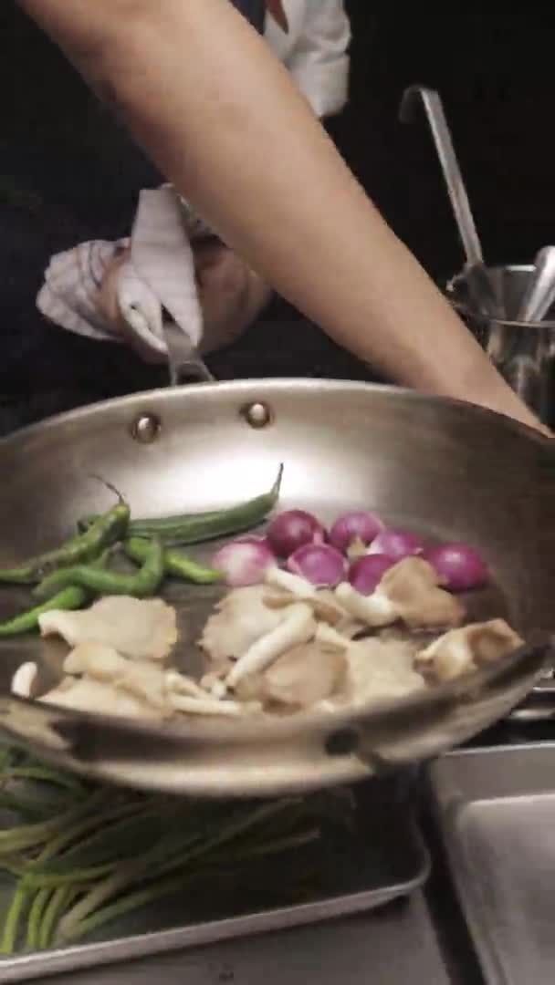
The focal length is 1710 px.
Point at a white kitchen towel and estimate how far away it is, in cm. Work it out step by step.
Location: (136, 280)
Opposite edges: (51, 319), (204, 231)
Size in the image = √((204 - 51)² + (319 - 231)²) = 177 px
True size ≈ 10.6 cm
Depth = focal length × true size / size in the image = 1710 × 10.6 / 177 = 102.4 cm
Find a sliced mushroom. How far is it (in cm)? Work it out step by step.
Location: (119, 627)
Opposite edges: (38, 622), (176, 629)
Size in the image = √((176 - 38)² + (629 - 622)²) = 138 px
True size ≈ 6.3 cm
Depth = focal length × true size / size in the image = 1710 × 6.3 / 138 = 78.1 cm
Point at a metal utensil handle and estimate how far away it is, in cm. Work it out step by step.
Location: (446, 167)
Opposite edges: (419, 86), (480, 263)
Size in the image = √((480 - 419)² + (263 - 86)²) = 187 px
True size ≈ 12.8 cm
Depth = focal length × true size / size in the image = 1710 × 12.8 / 187 = 117.0 cm
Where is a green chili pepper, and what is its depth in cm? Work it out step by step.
Location: (205, 520)
Opposite edges: (78, 528), (274, 504)
Size in the image = √((274 - 78)² + (528 - 504)²) = 197 px
True size ≈ 9.9 cm
Depth = focal length × true size / size in the image = 1710 × 9.9 / 197 = 85.9 cm
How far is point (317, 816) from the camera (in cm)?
75.3
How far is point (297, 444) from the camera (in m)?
0.880
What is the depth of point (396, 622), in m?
0.791
